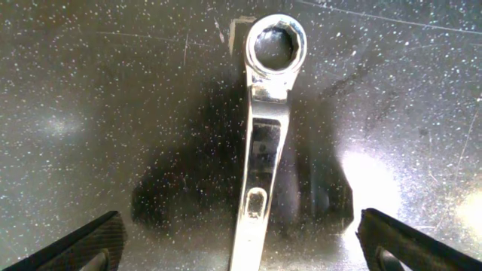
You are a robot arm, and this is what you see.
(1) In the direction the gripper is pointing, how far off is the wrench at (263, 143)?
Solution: 0.4 in.
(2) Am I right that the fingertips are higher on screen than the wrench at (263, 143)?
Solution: No.
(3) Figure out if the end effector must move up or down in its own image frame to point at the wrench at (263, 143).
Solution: Up.
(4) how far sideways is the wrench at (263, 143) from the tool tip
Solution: 0.4 in to the right.
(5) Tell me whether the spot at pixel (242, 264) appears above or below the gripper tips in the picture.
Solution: Below.
